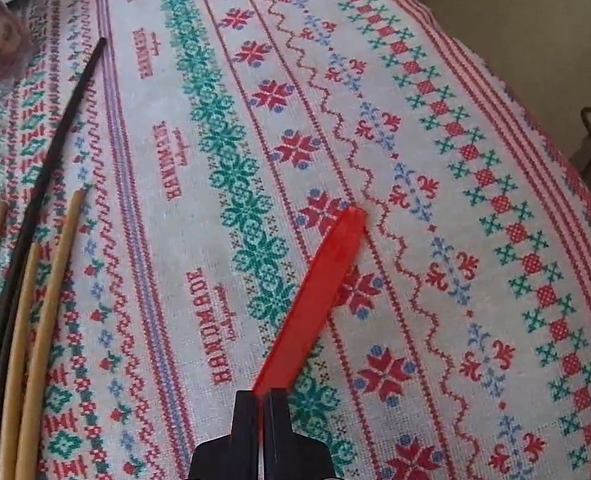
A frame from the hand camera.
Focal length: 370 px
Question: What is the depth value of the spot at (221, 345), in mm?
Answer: 139mm

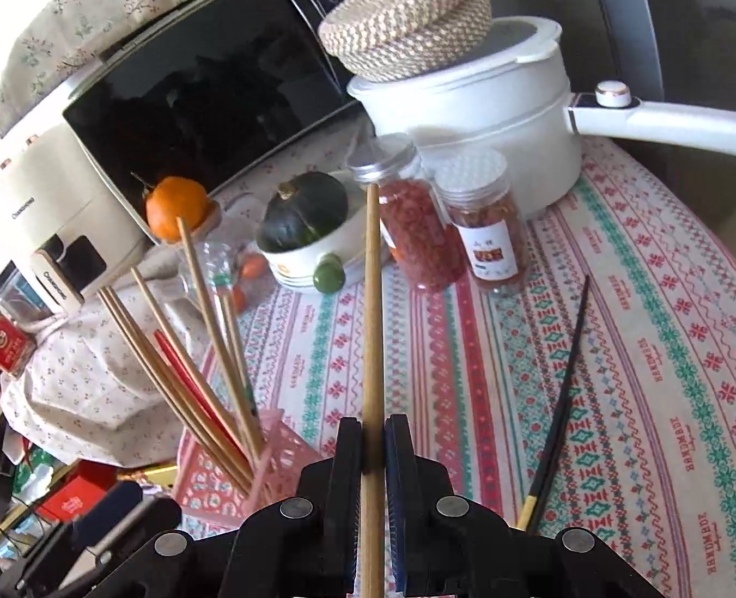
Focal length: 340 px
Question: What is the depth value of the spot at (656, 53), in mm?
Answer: 319mm

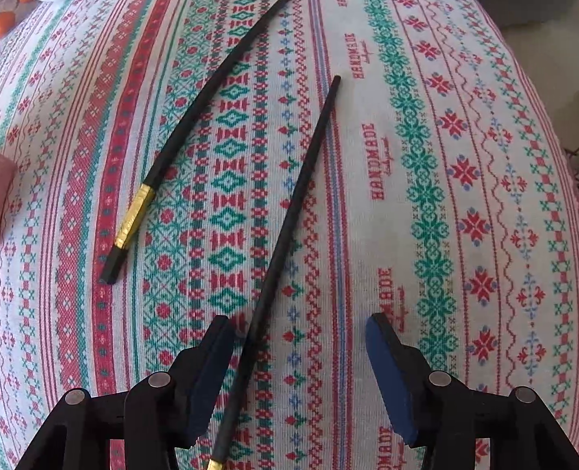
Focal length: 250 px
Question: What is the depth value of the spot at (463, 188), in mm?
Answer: 130mm

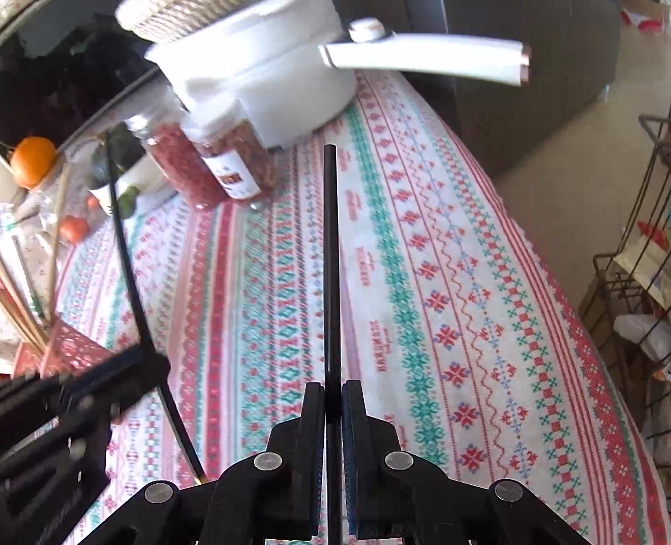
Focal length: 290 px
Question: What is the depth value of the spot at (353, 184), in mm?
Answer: 345mm

